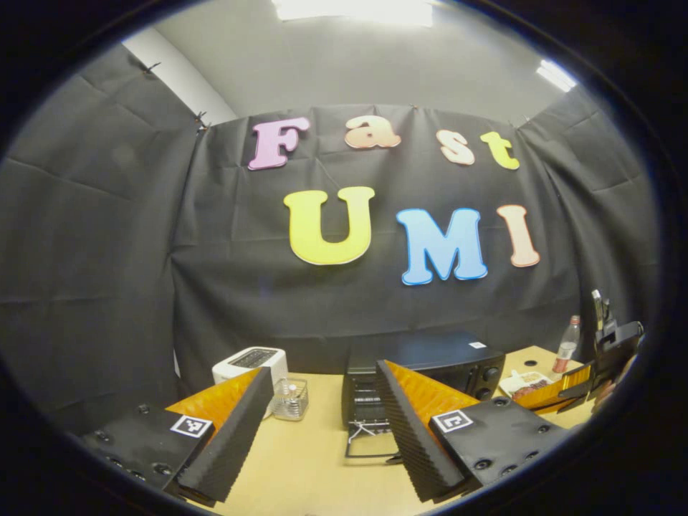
- Estimate the distance that separates the black electric oven at <431, 352> and the point at <196, 342>. Round it. Reply in plain English.
- roughly 34 inches
